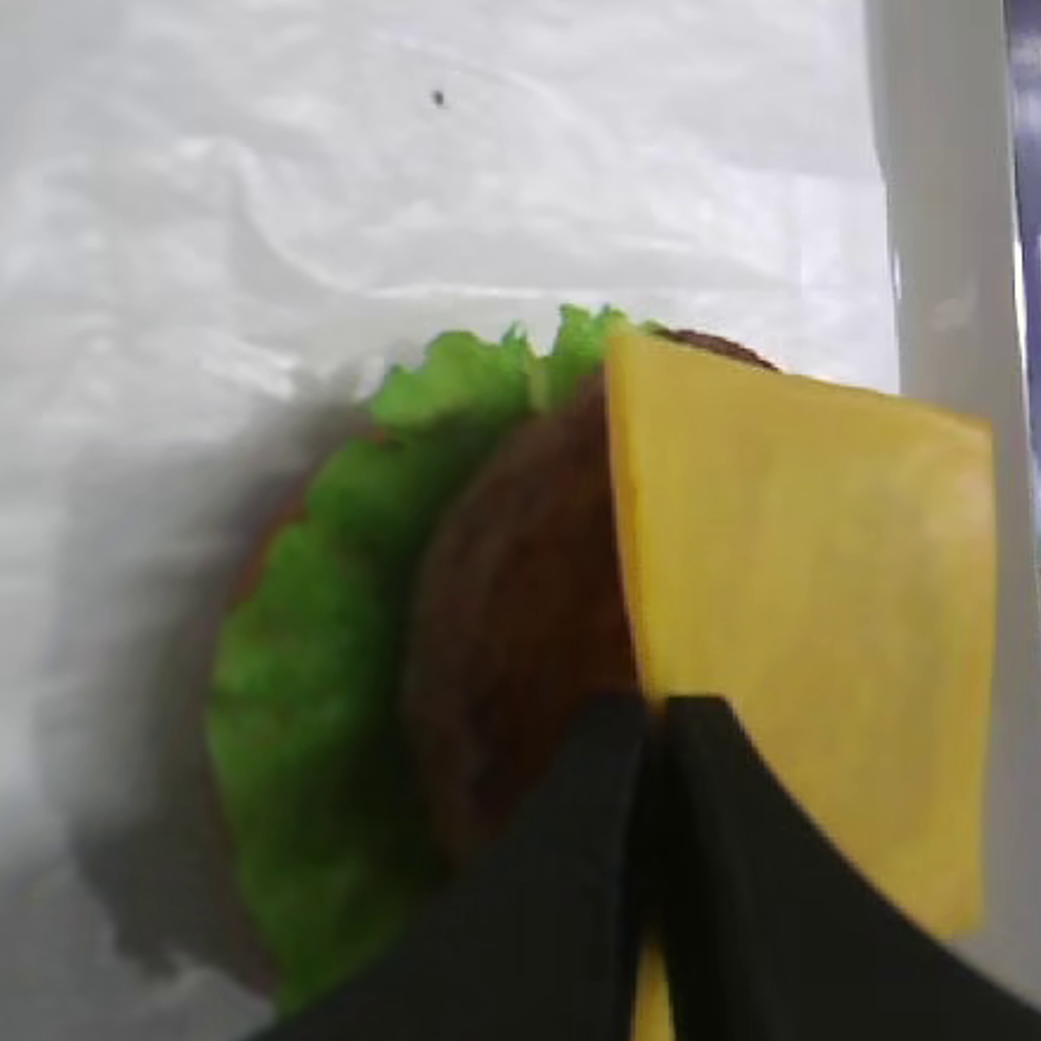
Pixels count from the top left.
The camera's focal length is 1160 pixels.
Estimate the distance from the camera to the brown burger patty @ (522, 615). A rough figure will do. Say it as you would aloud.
fourteen centimetres
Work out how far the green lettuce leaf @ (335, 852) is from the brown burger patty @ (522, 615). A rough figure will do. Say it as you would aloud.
four centimetres
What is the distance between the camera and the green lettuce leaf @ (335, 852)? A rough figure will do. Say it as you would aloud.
fourteen centimetres
